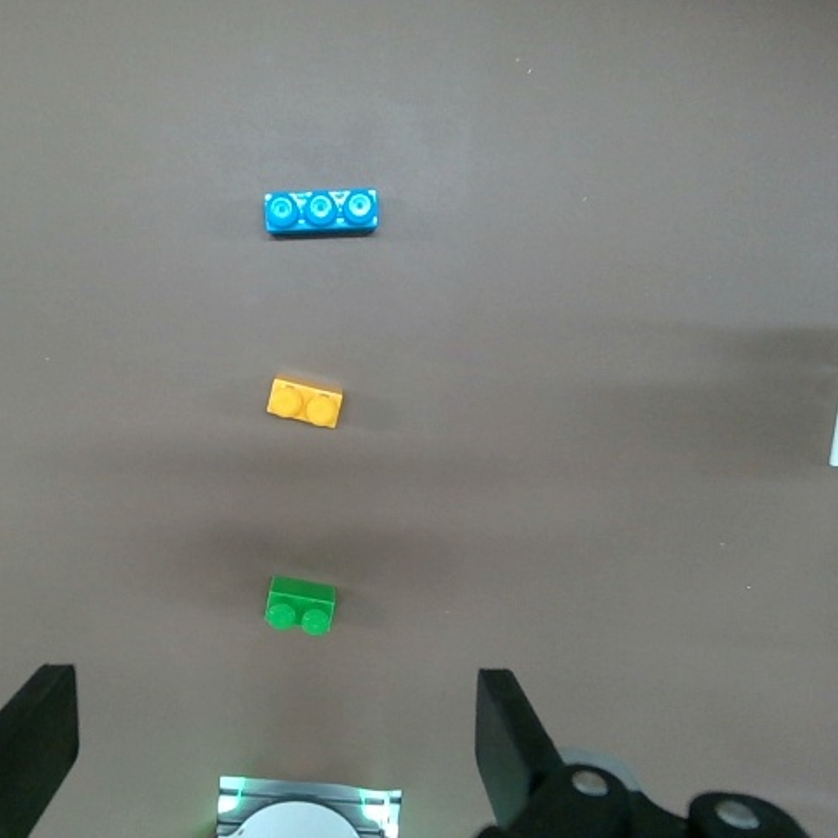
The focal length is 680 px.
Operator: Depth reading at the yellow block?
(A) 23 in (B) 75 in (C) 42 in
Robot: A
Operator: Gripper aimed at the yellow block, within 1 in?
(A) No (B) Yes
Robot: A
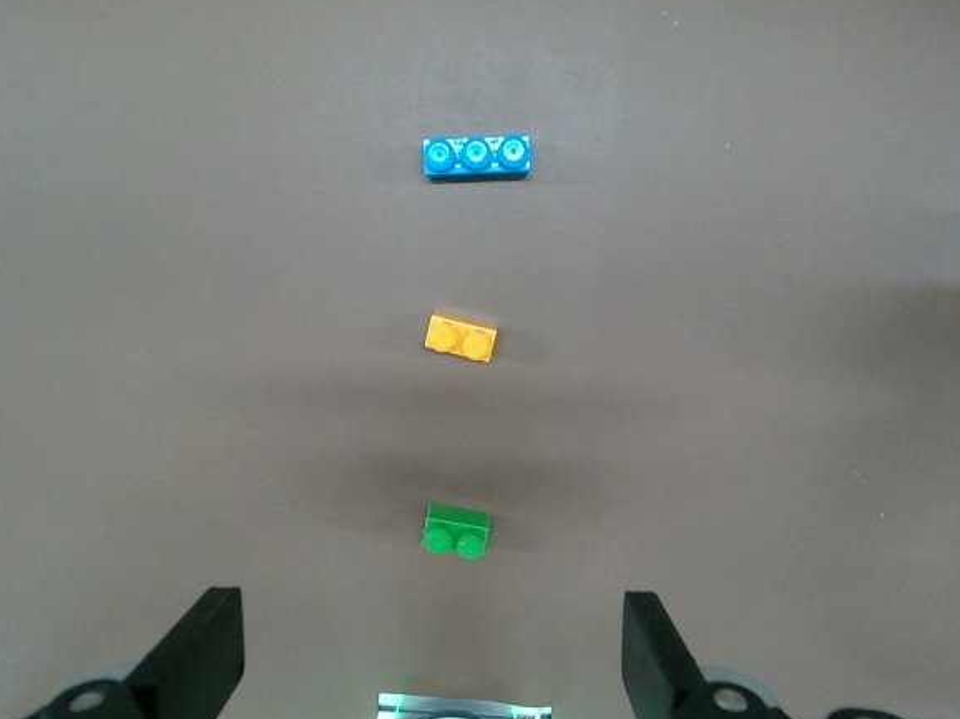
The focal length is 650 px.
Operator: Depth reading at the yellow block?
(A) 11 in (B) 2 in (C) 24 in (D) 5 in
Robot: C
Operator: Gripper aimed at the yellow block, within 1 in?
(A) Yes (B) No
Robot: B
